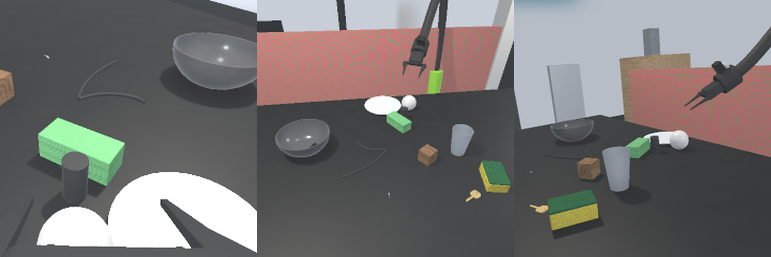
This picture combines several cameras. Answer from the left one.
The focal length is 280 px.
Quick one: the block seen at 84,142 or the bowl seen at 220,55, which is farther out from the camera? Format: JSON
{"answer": "bowl"}

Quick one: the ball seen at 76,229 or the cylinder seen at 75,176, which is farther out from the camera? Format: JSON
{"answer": "cylinder"}

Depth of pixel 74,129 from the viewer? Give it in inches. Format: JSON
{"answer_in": 14.2}

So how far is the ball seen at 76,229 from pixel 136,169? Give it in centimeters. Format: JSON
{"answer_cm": 16.9}

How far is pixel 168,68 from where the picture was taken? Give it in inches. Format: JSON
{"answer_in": 25.5}

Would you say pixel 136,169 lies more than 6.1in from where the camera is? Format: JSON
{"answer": true}

